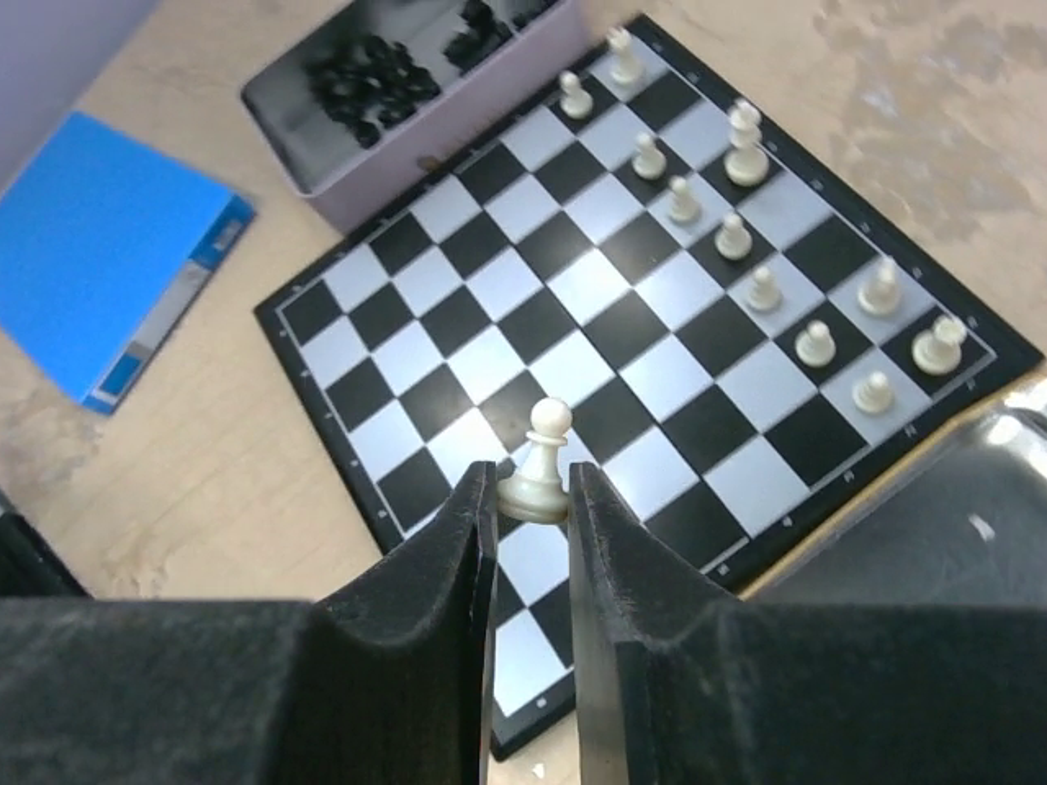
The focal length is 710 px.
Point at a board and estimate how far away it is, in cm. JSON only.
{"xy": [521, 290], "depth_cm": 36.5}
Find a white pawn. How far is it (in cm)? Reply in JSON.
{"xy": [578, 102], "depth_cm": 38.7}
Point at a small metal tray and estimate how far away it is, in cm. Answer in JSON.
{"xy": [1036, 514], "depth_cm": 28.2}
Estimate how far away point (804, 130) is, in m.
0.37
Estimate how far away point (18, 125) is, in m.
0.55
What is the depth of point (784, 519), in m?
0.29
